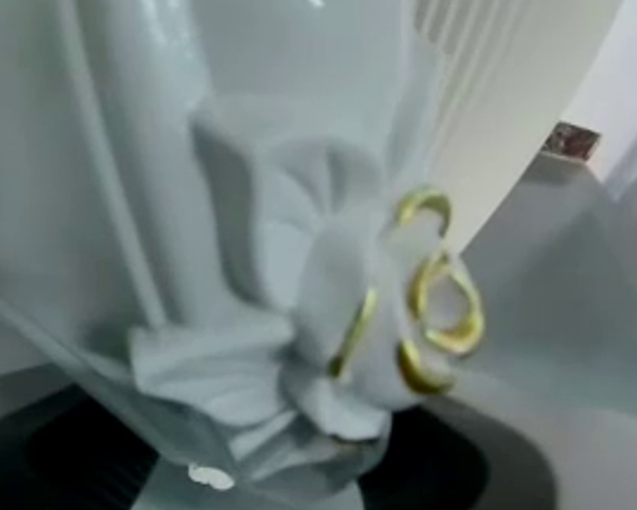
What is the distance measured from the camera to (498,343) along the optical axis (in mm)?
425

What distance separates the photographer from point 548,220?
58.3 cm

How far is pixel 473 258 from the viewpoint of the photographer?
506 millimetres

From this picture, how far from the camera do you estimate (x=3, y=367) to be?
27.6 cm

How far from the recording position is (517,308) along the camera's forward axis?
18.24 inches

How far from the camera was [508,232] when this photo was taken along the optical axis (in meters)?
0.548
